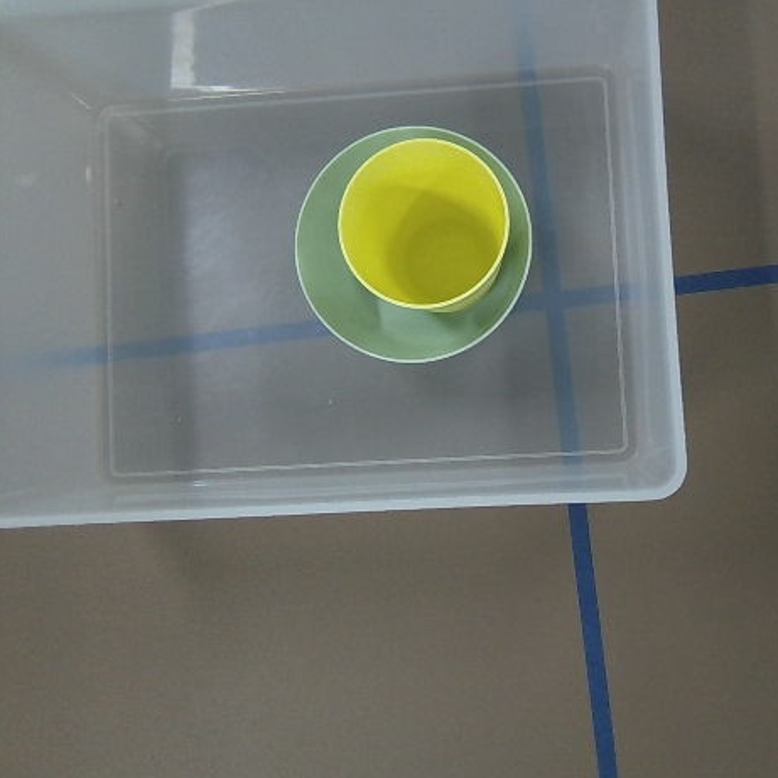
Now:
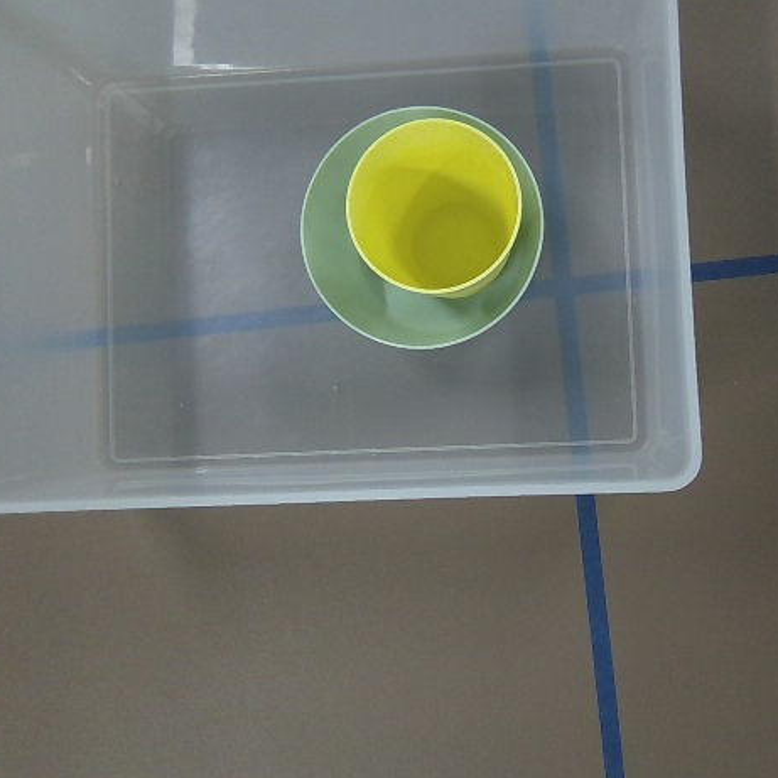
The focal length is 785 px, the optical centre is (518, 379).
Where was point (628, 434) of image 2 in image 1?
[618, 444]
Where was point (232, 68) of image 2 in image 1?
[229, 90]
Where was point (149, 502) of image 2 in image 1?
[147, 515]
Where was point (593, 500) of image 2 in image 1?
[584, 509]
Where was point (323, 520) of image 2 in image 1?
[319, 532]
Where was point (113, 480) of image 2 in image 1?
[113, 494]
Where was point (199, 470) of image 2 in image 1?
[198, 483]
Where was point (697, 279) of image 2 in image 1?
[684, 291]
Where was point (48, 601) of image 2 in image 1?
[49, 614]
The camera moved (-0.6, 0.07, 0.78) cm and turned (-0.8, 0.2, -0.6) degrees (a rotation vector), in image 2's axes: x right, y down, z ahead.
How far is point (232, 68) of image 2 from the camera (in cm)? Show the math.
Same point in image 1: (229, 90)
Lens distortion: small
Corrected for the turn = (229, 90) rotated by (0.8, -0.2, 0.6) degrees = (227, 74)
Shift in y = 74 - 68 = 6 px, too small to triangulate
Estimated depth ≈ 43.0 cm
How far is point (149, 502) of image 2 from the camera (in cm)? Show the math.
Same point in image 1: (147, 515)
Lens distortion: small
Corrected for the turn = (147, 515) rotated by (0.8, -0.2, 0.6) degrees = (143, 500)
Shift in x = 143 - 149 = -6 px, too small to triangulate
Estimated depth ≈ 32.1 cm
